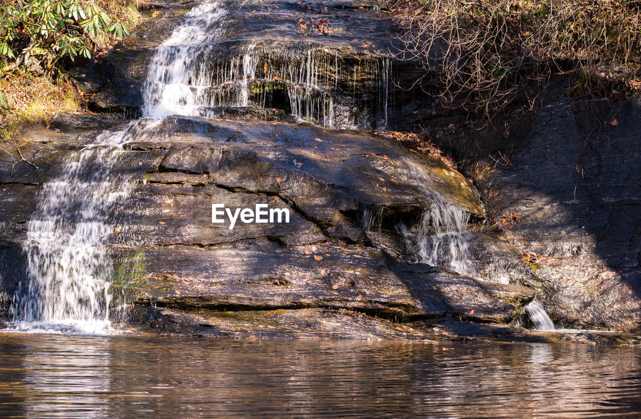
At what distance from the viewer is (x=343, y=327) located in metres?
8.43

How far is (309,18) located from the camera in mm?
15896

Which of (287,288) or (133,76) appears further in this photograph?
(133,76)

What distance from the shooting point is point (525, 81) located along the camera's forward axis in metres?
13.7

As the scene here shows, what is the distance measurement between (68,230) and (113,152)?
1.65 metres

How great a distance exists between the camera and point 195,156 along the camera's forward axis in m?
10.6

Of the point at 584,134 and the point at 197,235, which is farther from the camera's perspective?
the point at 584,134

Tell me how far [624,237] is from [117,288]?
27.8 feet

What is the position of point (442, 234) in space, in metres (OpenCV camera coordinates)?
(2.08, 0.43, 10.86)

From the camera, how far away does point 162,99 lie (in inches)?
555

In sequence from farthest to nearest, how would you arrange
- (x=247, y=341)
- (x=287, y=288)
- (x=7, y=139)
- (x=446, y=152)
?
(x=446, y=152)
(x=7, y=139)
(x=287, y=288)
(x=247, y=341)

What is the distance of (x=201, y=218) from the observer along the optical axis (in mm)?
9873

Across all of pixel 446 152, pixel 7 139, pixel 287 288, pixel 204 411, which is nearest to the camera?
pixel 204 411

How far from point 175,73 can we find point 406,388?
11533mm

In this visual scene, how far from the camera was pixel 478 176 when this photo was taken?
44.0ft

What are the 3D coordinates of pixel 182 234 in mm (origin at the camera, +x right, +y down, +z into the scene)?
(-2104, 381, 9657)

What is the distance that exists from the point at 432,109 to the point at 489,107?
1218 mm

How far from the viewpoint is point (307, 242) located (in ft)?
31.6

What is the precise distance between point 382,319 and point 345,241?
4.86 feet

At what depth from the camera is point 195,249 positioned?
9.45 metres

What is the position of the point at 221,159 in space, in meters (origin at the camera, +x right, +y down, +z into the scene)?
(-1.65, -0.83, 10.61)

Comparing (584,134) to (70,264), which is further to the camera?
(584,134)

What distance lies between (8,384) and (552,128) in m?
11.7
